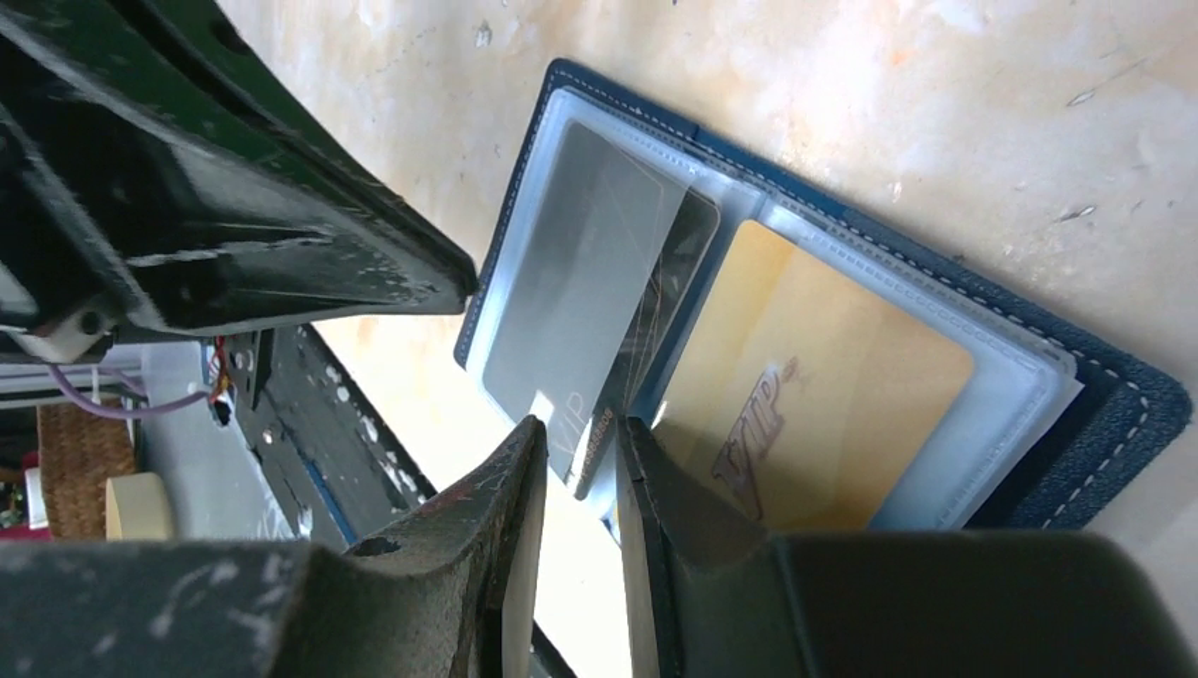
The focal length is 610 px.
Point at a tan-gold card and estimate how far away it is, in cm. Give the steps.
Pixel: (817, 382)
Edges: (692, 332), (908, 463)
Apparent span = √((908 - 692)² + (463 - 332)²) = 253 px
Physical span ≈ 5.0 cm
Depth = focal length · physical span / apparent span = 610 · 5.0 / 253 = 12.1 cm
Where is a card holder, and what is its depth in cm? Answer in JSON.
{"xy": [1121, 420], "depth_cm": 8.9}
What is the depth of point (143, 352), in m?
0.650
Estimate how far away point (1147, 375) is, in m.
0.088
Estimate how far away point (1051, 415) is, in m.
0.091
